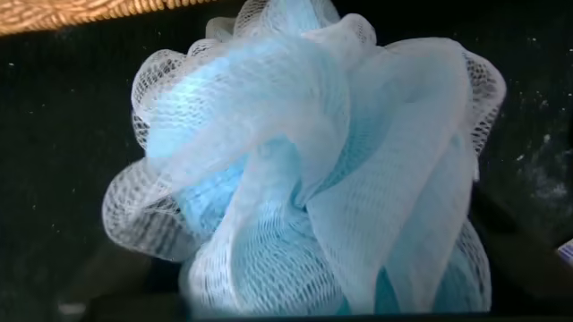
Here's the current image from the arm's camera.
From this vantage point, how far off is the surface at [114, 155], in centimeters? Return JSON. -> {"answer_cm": 14.0}
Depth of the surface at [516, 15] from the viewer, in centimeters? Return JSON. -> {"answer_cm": 12.5}
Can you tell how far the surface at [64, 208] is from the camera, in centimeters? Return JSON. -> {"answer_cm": 15.0}
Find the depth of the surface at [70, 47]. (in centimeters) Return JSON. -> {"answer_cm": 12.3}
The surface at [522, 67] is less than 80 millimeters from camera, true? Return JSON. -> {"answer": false}
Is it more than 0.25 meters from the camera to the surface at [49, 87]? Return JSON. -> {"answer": false}
